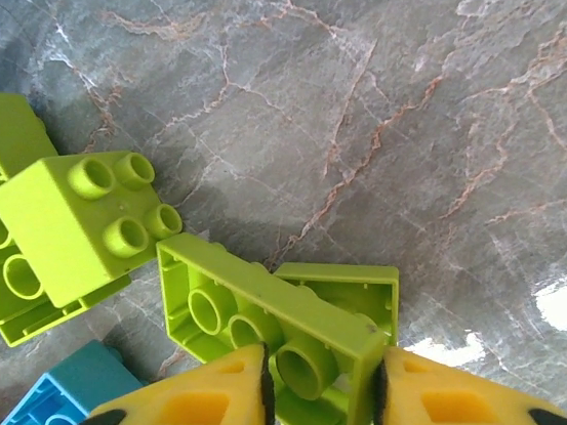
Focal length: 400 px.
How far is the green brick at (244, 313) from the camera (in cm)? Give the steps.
True size ≈ 6.5 cm
Edge pixels: (158, 251), (373, 405)
Size in the image = √((373 - 158)² + (405 - 251)²) = 264 px
Distance from the camera = focal length · true size / size in the image = 400 · 6.5 / 264 = 9.8 cm
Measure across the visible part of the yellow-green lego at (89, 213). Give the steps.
True size ≈ 4.5 cm
Edge pixels: (5, 260), (152, 179)
Size in the image = √((152 - 5)² + (260 - 179)²) = 168 px
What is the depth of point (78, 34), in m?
0.113
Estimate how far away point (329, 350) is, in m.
0.086
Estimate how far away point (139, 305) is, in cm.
12.9
